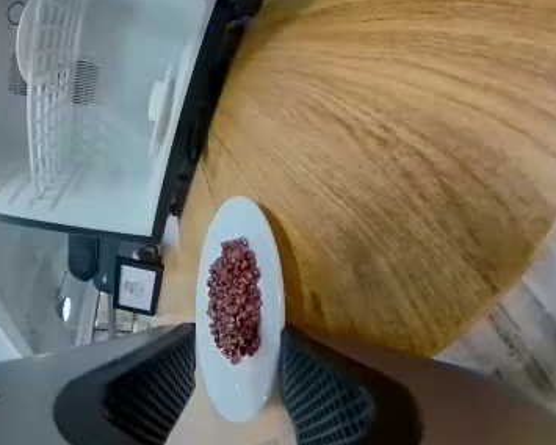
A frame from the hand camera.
Relative to pixel (108, 198), how far back does pixel (138, 282) sit?
(1) 104 millimeters
(2) 49 millimeters
(3) 23 millimeters
(4) 222 millimeters
(1)
Which lies at a shorter distance from the camera: pixel (90, 221) or pixel (270, 58)?
(1) pixel (270, 58)
(2) pixel (90, 221)
(1)
What's the z-distance of pixel (323, 268) from the camera?
(1) 110 millimeters
(2) 159 millimeters
(1)
How long would a straight line from pixel (138, 282) to pixel (102, 265) be?
(1) 190 millimeters
(2) 372 millimeters
(3) 731 millimeters
(3)
How far is it from pixel (323, 268) over to pixel (90, 221)?
(1) 874 millimeters
(2) 182 millimeters
(3) 399 millimeters
(4) 1916 millimeters
(3)
Would pixel (354, 68) be more than 200 millimeters from the camera in this shot?
(1) No
(2) Yes
(1)
